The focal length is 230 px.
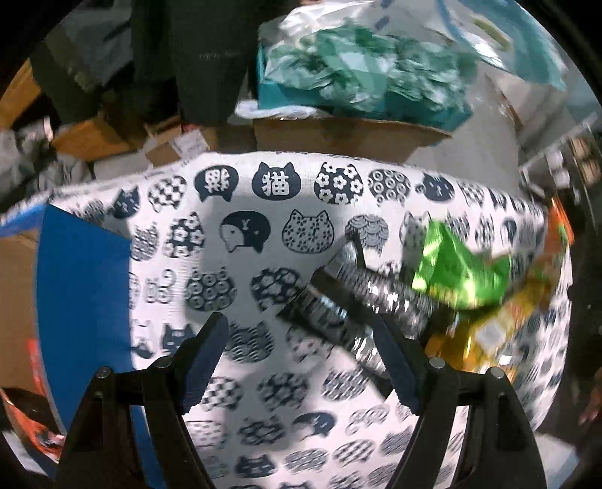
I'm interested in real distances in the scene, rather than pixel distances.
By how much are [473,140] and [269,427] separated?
113.3cm

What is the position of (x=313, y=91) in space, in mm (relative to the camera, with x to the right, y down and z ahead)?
(16, -187, 218)

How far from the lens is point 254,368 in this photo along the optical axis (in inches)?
6.53

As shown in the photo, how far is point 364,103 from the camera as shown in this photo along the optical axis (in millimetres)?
194

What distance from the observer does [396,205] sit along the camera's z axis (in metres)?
0.19

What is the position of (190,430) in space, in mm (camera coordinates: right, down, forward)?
(-97, 157, 142)

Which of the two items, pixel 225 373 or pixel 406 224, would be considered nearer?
pixel 225 373

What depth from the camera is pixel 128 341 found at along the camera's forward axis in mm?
156

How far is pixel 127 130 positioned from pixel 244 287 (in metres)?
0.70

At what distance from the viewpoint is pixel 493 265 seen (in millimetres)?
147

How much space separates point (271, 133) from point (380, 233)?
0.736ft

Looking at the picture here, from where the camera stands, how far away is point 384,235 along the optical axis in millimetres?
193

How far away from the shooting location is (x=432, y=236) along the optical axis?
157 mm

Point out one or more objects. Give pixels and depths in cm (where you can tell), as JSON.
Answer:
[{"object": "black-and-silver packet", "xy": [354, 301], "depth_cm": 14.9}, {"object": "cat-print tablecloth", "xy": [278, 226], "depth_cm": 18.4}, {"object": "blue-walled cardboard box", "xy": [83, 301]}]

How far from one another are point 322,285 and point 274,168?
100 millimetres

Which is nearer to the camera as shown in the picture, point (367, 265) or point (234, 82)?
point (367, 265)

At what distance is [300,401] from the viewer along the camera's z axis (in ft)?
0.55

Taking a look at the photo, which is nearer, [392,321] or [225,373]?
[392,321]
